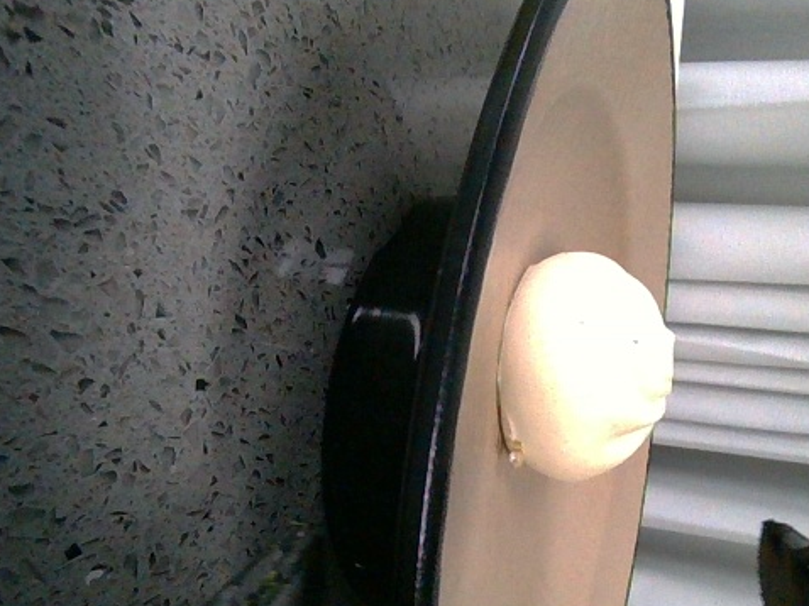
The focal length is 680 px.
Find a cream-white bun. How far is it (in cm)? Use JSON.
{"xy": [586, 363], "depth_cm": 14.8}
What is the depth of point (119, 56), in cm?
8.3
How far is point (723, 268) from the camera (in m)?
0.55
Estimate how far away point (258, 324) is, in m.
0.11
